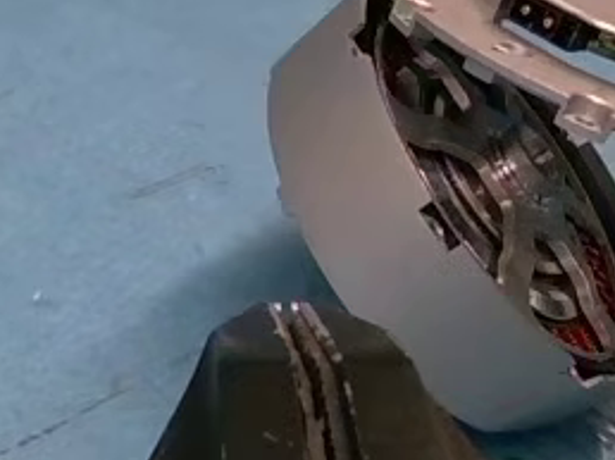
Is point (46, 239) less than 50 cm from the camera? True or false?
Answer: true
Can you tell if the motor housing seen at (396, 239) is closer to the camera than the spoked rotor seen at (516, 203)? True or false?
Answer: true
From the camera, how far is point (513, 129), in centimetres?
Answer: 18.1 cm
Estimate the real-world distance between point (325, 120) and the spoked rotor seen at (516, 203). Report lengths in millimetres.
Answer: 41 mm
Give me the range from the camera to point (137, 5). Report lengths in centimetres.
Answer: 31.9 cm
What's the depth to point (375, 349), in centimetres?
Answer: 8.5 cm
